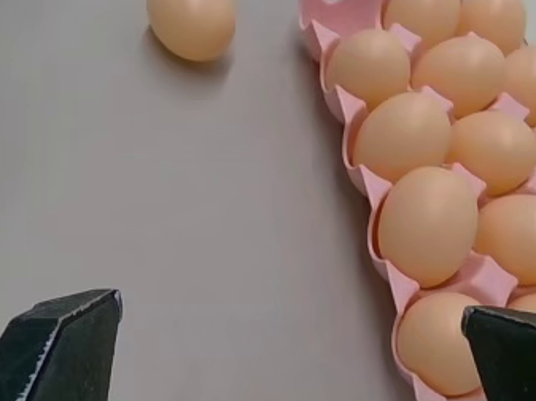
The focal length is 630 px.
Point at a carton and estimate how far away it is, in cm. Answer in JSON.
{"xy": [328, 5], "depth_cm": 33.5}
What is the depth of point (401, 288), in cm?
24.3
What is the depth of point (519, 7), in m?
0.342
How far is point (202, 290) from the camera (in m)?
0.249
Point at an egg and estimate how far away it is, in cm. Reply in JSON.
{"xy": [193, 11], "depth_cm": 28.3}
